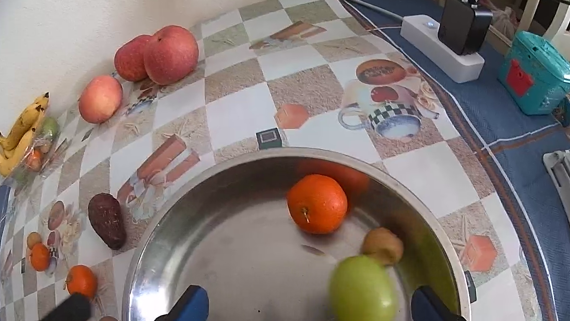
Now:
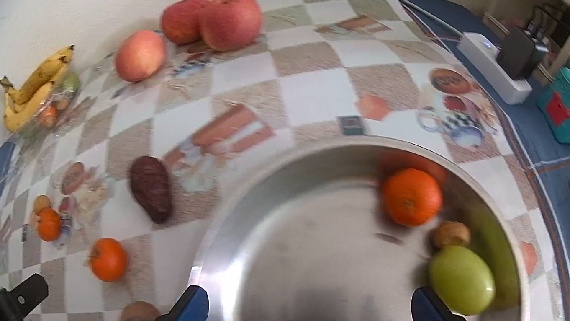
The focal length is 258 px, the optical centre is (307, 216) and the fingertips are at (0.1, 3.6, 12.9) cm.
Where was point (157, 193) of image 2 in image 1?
[110, 224]
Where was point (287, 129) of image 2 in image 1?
[211, 153]
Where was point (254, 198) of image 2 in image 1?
[174, 222]
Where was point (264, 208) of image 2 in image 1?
[187, 229]
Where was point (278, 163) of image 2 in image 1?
[190, 188]
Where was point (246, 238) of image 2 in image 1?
[173, 258]
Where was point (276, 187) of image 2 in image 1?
[194, 209]
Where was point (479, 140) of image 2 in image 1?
[415, 128]
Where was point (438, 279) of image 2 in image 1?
[340, 290]
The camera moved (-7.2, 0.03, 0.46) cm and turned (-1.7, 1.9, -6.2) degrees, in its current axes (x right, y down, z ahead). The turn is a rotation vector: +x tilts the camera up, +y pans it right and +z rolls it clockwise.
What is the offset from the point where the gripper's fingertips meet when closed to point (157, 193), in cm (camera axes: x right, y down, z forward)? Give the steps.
Match in image 1: (110, 224)
Lens distortion: too large to triangulate
Estimated depth: about 17.7 cm
Right of the camera: about -11.8 cm
Down from the camera: about -1.8 cm
Offset = (right, down, depth) - fingertips = (-11.8, -1.8, 17.7) - (0.1, 3.6, 12.9) = (-11.9, -5.4, 4.8) cm
Would the fingertips close on that exact spot? no
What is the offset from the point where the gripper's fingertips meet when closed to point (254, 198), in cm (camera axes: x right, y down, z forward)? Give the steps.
Match in image 1: (174, 222)
Lens distortion: too large to triangulate
Estimated depth: about 16.8 cm
Right of the camera: about -3.6 cm
Down from the camera: about -1.2 cm
Offset = (right, down, depth) - fingertips = (-3.6, -1.2, 16.8) - (0.1, 3.6, 12.9) = (-3.7, -4.8, 3.9) cm
Would the fingertips close on that exact spot? no
